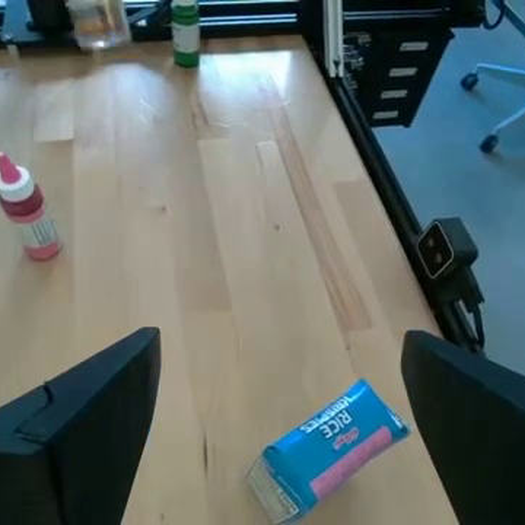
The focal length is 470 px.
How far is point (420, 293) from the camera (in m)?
0.461
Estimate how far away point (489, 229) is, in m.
1.588
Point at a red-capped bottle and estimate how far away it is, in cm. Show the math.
Position in the image: (19, 191)
Endpoints: (5, 215), (43, 196)
Size in the image = √((43 − 5)² + (215 − 196)²) = 42 px
Actual size ≈ 3.5 cm
Depth = focal length × actual size / size in the image = 470 × 3.5 / 42 = 39.2 cm
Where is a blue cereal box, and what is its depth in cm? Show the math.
Position in the image: (314, 458)
Endpoints: (301, 424), (345, 480)
Size in the image = √((345 − 301)² + (480 − 424)²) = 71 px
Actual size ≈ 3.6 cm
Depth = focal length × actual size / size in the image = 470 × 3.6 / 71 = 23.8 cm
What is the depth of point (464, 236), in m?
0.429
